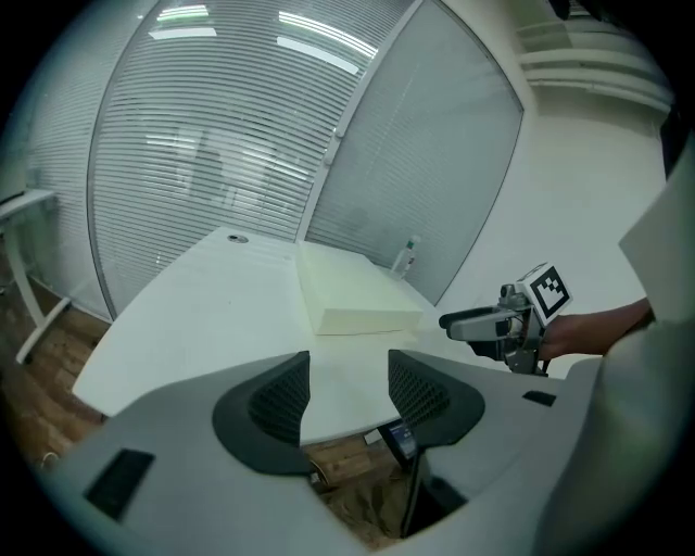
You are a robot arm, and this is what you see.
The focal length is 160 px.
Depth to point <302, 130>, please.
Answer:
The camera is 45.7cm from point <302, 130>.
Depth to point <323, 416>, please.
Answer:
The camera is 15.8cm from point <323, 416>.
Depth to point <262, 150>, please.
Answer:
The camera is 45.1cm from point <262, 150>.
Depth to point <418, 178>, please.
Answer:
The camera is 68.0cm from point <418, 178>.
